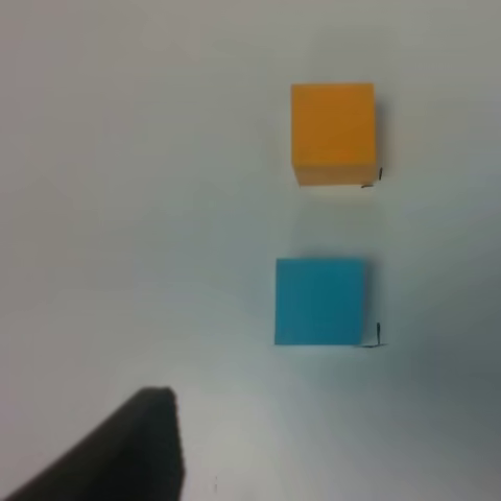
If you cut the picture in two and binned the half without the orange matte cube seen at (332, 114), which half, left or right, did you bin? Left.
Suppose the picture is drawn on a screen starting at its top row. Which shows up first, the orange matte cube seen at (332, 114) or the blue cube seen at (318, 291)? The orange matte cube.
